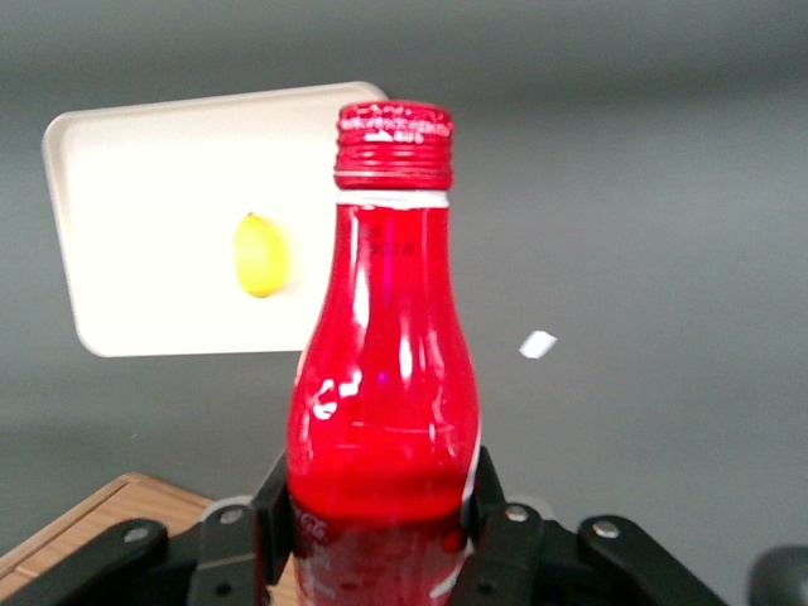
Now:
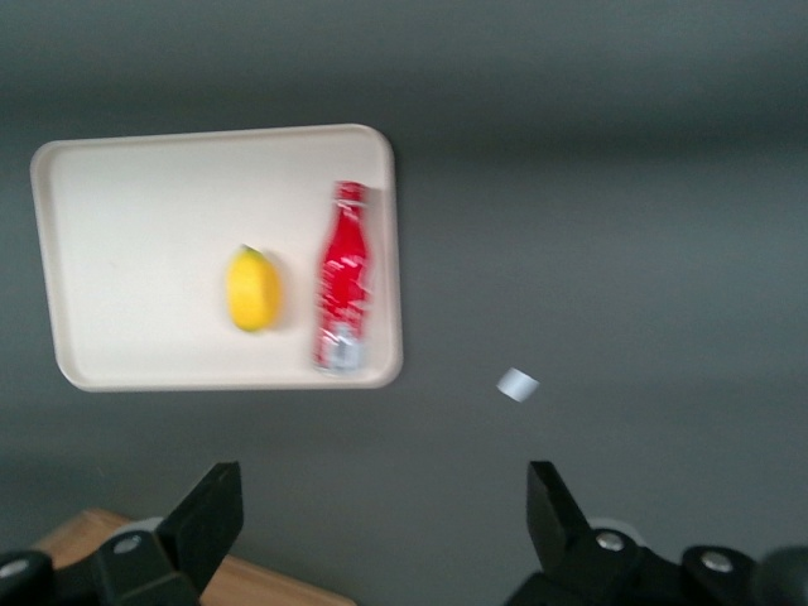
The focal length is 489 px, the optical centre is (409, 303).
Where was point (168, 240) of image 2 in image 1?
[177, 208]
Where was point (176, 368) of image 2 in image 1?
[190, 335]
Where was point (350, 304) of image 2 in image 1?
hidden
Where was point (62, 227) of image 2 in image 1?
[75, 198]
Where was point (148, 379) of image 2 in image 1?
[164, 346]
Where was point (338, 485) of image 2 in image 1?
hidden
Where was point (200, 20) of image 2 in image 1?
out of view
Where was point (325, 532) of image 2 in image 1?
hidden
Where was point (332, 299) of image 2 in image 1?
hidden
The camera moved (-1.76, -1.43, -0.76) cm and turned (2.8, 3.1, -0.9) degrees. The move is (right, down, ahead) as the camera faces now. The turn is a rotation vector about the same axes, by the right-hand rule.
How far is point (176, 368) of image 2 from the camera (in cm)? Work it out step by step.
In image 1: (190, 335)
Lens distortion: small
Corrected for the turn = (190, 335) rotated by (-2.8, -3.1, 0.9) degrees = (156, 356)
Disparity in x = 156 − 176 = -20 px
Pixels from centre = 156 − 409 = -253 px
Depth = (focal length × move right − pixels from centre × move ahead) / disparity = (489 × (-1.76) − (-253) × (-0.76)) / (-20) = (-860.64 − 192.28) / (-20) = -1052.92 / (-20) = 52.6 cm
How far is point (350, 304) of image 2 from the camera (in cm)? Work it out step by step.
In image 1: hidden, so can't triangulate
Estimated depth ≈ 47.9 cm
